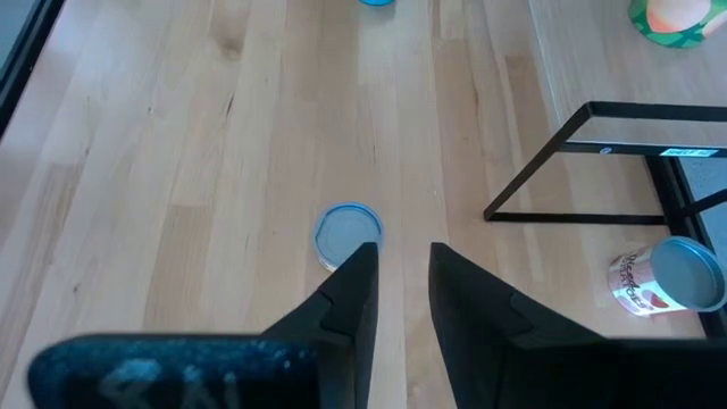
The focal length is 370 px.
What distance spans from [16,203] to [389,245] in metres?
0.373

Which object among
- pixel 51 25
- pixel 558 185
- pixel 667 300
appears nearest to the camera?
pixel 667 300

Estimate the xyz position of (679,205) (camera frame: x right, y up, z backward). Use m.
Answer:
(0.336, -0.003, -0.377)

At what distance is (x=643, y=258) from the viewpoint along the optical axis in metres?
0.323

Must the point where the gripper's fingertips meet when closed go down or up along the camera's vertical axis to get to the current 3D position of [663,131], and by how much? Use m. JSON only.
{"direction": "up", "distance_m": 0.068}

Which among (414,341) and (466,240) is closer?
(414,341)

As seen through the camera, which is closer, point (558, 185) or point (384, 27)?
point (558, 185)

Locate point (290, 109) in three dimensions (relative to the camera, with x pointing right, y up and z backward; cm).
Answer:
(-8.0, 10.7, -42.0)

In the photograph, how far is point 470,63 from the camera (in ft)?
1.522

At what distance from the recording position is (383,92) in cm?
43.8

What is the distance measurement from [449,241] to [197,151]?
283mm

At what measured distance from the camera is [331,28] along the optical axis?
474 millimetres

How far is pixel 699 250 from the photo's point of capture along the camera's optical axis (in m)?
0.319

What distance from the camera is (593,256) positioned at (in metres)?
0.370

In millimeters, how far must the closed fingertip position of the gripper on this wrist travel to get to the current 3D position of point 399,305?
245

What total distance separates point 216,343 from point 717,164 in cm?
54.5

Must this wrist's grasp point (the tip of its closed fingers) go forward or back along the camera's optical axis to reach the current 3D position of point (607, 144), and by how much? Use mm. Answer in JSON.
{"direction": "forward", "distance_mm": 139}

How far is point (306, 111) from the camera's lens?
420 mm

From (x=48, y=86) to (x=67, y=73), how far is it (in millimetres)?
26

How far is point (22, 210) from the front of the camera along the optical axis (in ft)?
1.166

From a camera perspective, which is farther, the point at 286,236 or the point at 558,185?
the point at 558,185

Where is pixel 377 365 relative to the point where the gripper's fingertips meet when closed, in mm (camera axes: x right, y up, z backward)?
(5, -125, -210)

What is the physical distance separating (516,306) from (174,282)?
0.340 m

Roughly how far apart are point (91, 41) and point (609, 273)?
0.647 meters

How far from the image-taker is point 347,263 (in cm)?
9.0

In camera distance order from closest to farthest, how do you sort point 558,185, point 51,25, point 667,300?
point 667,300 < point 558,185 < point 51,25

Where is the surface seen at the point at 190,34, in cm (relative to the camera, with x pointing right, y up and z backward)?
(-21.4, 21.2, -45.7)
